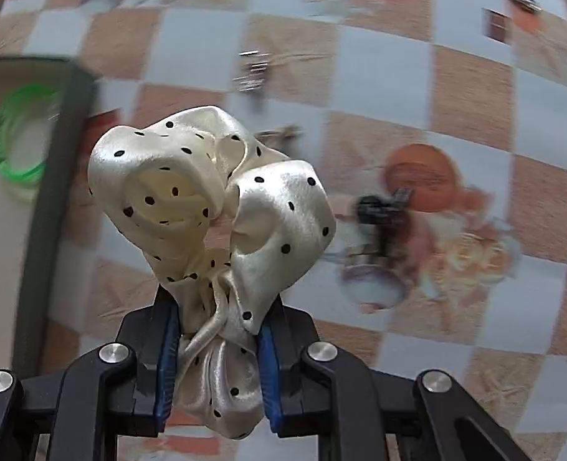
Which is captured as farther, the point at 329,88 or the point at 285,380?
the point at 329,88

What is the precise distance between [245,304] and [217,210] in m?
0.03

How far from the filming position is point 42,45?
0.25 meters

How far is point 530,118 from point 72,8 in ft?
1.23

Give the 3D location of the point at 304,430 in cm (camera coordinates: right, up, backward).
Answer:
(0.6, -4.2, -7.3)

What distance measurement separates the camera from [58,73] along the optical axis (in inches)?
9.07

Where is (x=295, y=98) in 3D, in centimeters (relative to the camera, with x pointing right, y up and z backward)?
(0.9, 8.3, -23.6)

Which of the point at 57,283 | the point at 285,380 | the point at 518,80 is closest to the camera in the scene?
the point at 285,380

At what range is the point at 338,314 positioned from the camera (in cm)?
23.2

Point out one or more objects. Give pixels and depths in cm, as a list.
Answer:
- cream polka-dot satin scrunchie (213,208): 9.1 cm
- checked tablecloth (537,289): 22.2 cm

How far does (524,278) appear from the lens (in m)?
0.22

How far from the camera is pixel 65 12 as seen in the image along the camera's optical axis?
25.2 centimetres

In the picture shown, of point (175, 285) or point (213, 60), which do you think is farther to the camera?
point (213, 60)

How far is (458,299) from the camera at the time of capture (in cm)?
22.7

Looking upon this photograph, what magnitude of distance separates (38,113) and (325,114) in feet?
0.71

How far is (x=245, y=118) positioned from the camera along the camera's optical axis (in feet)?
0.78

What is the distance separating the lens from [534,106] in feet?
0.73

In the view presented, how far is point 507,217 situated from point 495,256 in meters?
0.03
